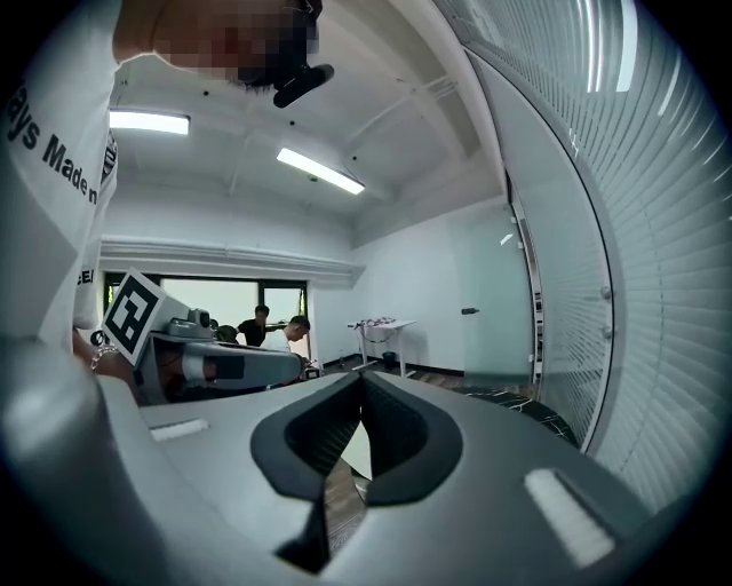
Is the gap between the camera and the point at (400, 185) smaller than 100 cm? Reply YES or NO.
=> NO
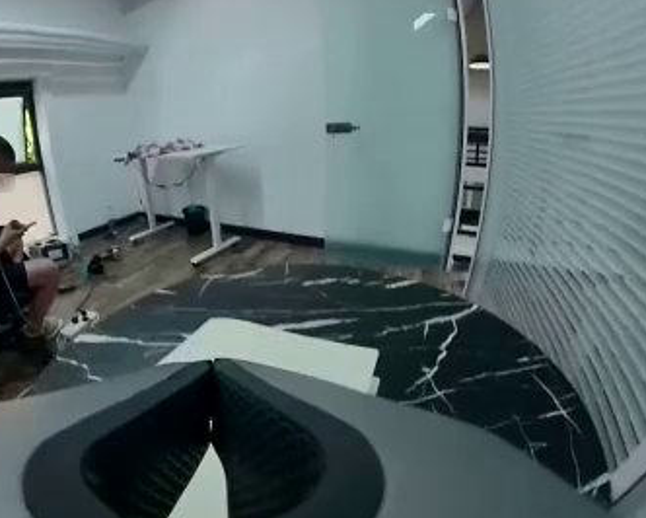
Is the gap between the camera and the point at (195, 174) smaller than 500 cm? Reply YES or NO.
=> YES
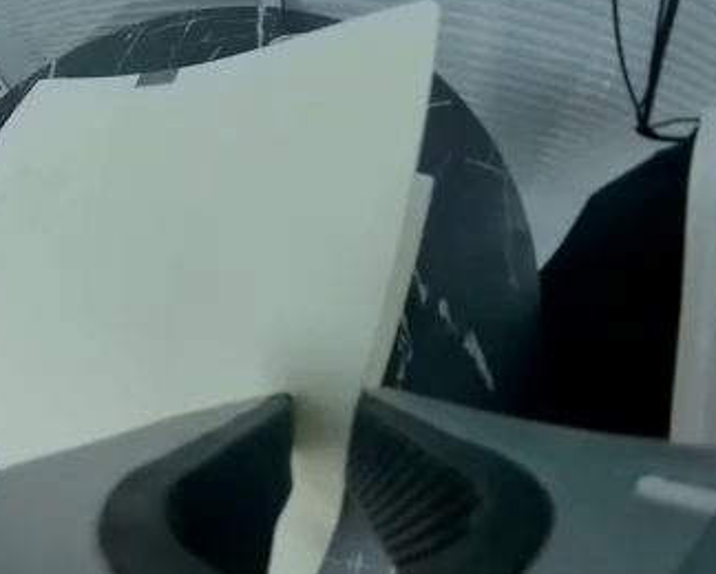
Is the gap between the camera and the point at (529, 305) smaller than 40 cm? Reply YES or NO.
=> YES
